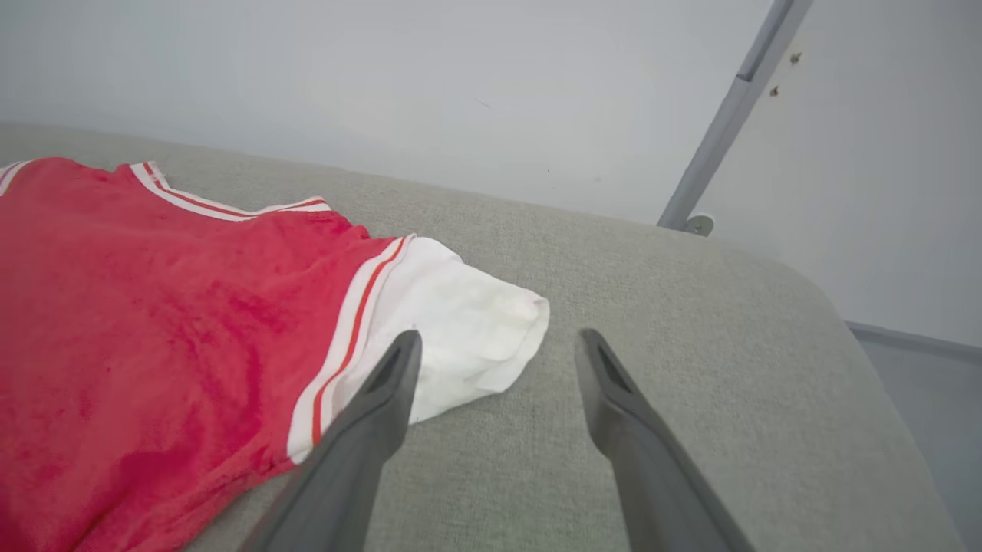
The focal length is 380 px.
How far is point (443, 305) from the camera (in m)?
0.22
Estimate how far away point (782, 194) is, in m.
0.53
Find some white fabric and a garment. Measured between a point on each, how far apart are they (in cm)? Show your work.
White fabric: at (479, 319), depth ~ 22.5 cm
Garment: at (202, 320), depth ~ 20.9 cm
Difference in the image plane ~ 15.4 cm
Depth difference = 22.5 - 20.9 = 1.6 cm
Distance = sqrt(difference in the image plane**2 + depth difference**2) = sqrt(15.4**2 + 1.6**2) = 15.5 cm
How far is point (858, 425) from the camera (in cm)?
24.2
